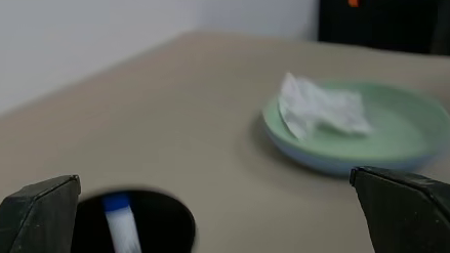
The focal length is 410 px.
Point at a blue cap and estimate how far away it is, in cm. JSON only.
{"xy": [116, 202], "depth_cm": 21.9}
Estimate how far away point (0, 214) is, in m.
0.074
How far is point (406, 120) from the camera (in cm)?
44.1
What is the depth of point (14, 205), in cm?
7.7
